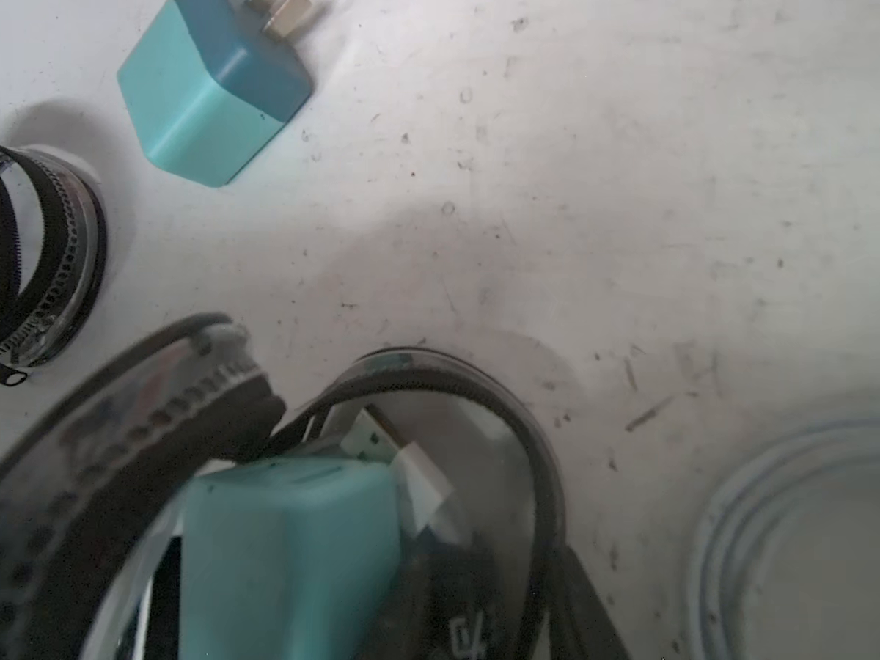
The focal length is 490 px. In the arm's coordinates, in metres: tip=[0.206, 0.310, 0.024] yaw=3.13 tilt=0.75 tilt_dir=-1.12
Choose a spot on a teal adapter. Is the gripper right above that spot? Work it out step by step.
Teal adapter: pixel (283, 580)
Spot straight below the gripper: (518, 549)
Error right in the picture: about -0.024 m
Error up in the picture: about 0.004 m
Picture right, in the arm's axes = (cos(yaw), sin(yaw)) = (cos(3.13), sin(3.13)) = (-1.000, 0.012)
Picture up, in the arm's axes = (-sin(yaw), cos(yaw)) = (-0.012, -1.000)
Move = error right * picture right + error up * picture up = -0.024 * (-1.000, 0.012) + 0.004 * (-0.012, -1.000) = (0.024, -0.004) m
New position = tip + move = (0.206, 0.310) + (0.024, -0.004) = (0.230, 0.306) m
Length of the move = sqrt(0.024^2 + (-0.004)^2) = 0.024 m
Lined up (within 0.02 m)? 0.024 >= 0.02, so no
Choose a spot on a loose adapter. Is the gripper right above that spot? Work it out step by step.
Loose adapter: pixel (218, 76)
Spot straight below the gripper: (518, 549)
Error right in the picture: about -0.073 m
Error up in the picture: about 0.107 m
Picture right, in the arm's axes = (cos(yaw), sin(yaw)) = (cos(3.13), sin(3.13)) = (-1.000, 0.012)
Picture up, in the arm's axes = (-sin(yaw), cos(yaw)) = (-0.012, -1.000)
Move = error right * picture right + error up * picture up = -0.073 * (-1.000, 0.012) + 0.107 * (-0.012, -1.000) = (0.072, -0.108) m
New position = tip + move = (0.206, 0.310) + (0.072, -0.108) = (0.278, 0.202) m
Length of the move = sqrt(0.072^2 + (-0.108)^2) = 0.130 m
Lined up (within 0.02 m)? 0.130 >= 0.02, so no
